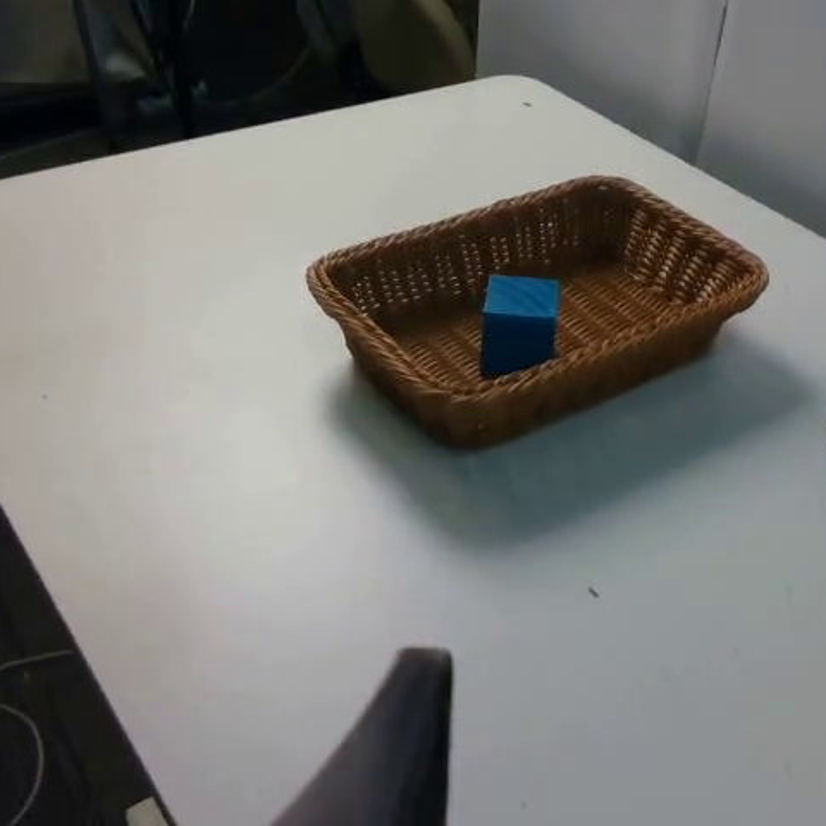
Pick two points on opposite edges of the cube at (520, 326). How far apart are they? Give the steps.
True size ~ 4.9 cm
Edges: (485, 324), (557, 329)
Size in the image = sqrt((557 - 485)**2 + (329 - 324)**2) = 72 px
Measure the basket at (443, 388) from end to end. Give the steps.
True size ~ 29.8 cm
Edges: (356, 365), (740, 245)
Size in the image = sqrt((740 - 356)**2 + (365 - 245)**2) = 402 px
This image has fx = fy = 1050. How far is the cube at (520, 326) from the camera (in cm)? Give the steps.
Depth = focal length * true size / size in the image = 1050 * 4.9 / 72 = 71.5 cm
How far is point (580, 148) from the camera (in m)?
1.067
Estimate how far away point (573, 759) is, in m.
0.514
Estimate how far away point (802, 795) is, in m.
0.507
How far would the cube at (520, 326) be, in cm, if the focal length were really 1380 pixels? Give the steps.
Depth = focal length * true size / size in the image = 1380 * 4.9 / 72 = 93.9 cm
